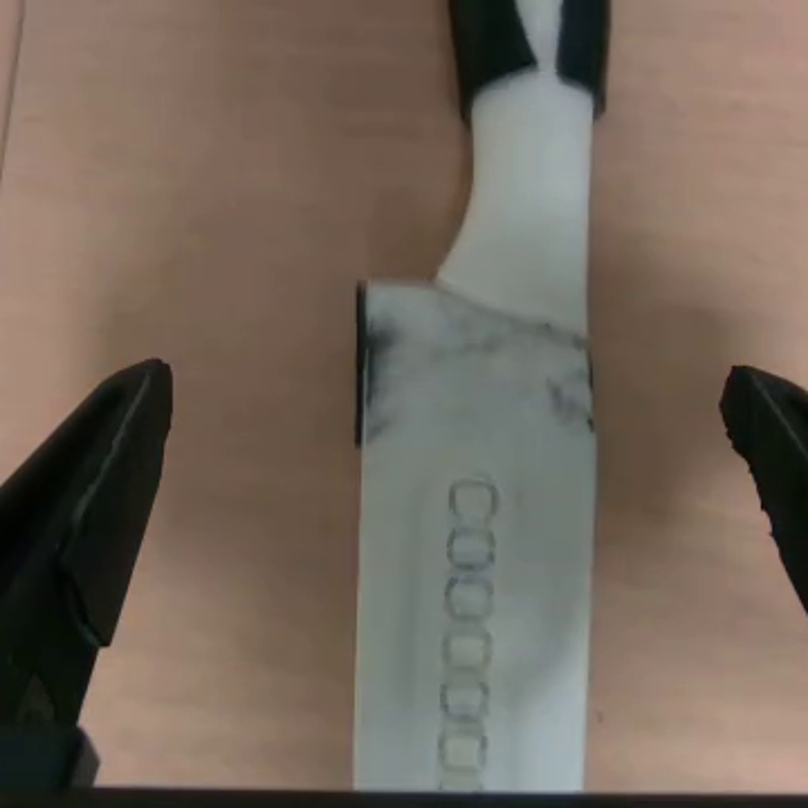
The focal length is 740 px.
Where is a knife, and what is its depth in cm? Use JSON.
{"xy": [474, 366], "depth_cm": 13.8}
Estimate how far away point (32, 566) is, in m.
0.080
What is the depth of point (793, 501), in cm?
10.5
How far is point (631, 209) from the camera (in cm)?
16.8
